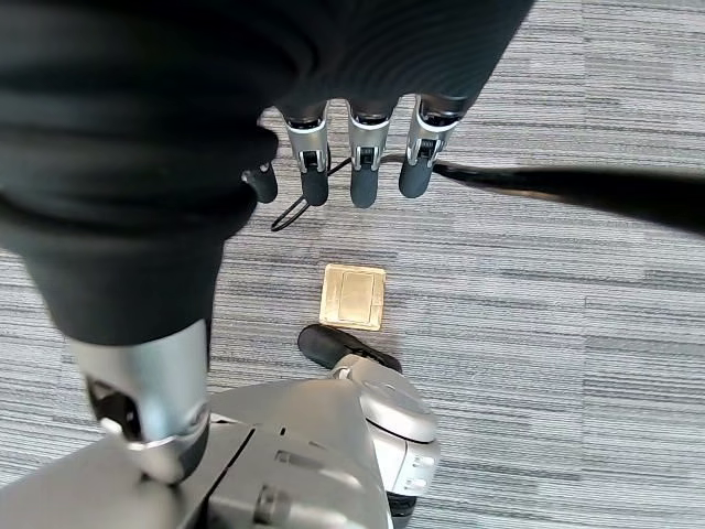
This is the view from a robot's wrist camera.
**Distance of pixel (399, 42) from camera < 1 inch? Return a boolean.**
False

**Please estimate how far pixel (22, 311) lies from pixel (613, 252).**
40.6 inches

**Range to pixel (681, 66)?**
23.4 inches

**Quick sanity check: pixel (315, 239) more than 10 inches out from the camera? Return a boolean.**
True

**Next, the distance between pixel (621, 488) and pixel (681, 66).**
28.4 inches

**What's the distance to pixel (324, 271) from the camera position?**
24.0 inches

